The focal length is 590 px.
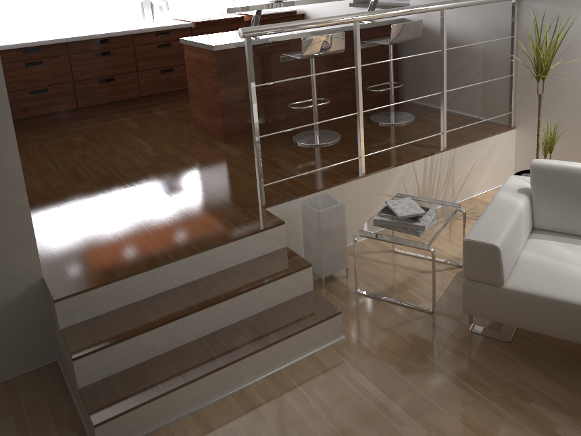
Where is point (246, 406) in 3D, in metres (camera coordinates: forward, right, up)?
(2.75, -0.19, -0.80)

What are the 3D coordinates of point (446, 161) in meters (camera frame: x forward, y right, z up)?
(4.26, 1.13, 0.40)

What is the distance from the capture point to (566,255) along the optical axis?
2.87 meters

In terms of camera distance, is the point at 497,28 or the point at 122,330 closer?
the point at 122,330

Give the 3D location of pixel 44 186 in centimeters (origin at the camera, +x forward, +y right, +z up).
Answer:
(410, -167, 22)

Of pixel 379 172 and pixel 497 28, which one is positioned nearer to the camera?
pixel 379 172

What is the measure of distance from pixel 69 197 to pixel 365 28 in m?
2.83

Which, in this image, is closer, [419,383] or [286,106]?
[419,383]

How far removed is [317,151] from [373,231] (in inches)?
50.3

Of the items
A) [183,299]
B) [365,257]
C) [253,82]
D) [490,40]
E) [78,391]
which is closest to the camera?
[78,391]

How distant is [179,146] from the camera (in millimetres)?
4712

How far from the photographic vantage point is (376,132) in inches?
185

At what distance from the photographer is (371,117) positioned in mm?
5025

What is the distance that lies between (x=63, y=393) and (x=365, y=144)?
256 centimetres

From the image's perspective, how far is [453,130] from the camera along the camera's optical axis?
423cm

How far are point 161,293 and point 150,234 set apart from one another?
1.33 feet

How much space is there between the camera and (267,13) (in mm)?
6387

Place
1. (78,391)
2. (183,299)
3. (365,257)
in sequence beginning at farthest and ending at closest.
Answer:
(365,257), (183,299), (78,391)

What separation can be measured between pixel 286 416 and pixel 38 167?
9.33 feet

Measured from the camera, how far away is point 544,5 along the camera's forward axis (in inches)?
157

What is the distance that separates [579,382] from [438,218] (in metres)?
1.03

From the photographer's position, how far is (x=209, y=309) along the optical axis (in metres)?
2.93

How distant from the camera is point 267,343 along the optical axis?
2.88 metres
